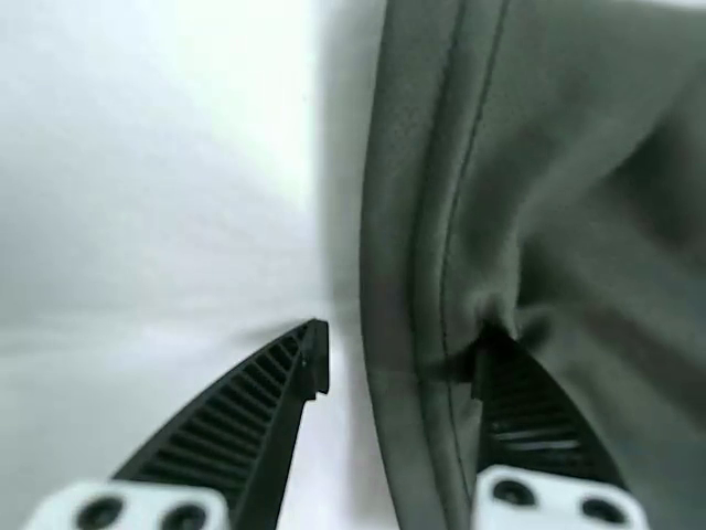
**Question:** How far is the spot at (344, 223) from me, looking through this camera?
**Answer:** ~11.1 cm

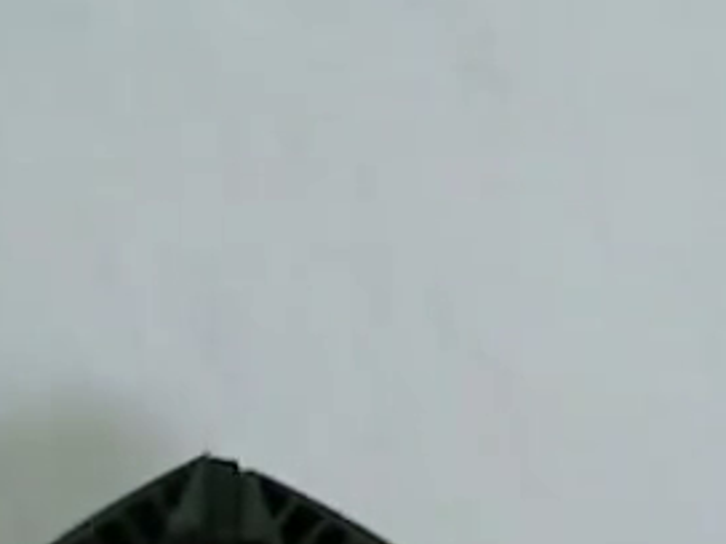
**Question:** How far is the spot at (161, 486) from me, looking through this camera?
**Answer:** ~12.1 cm

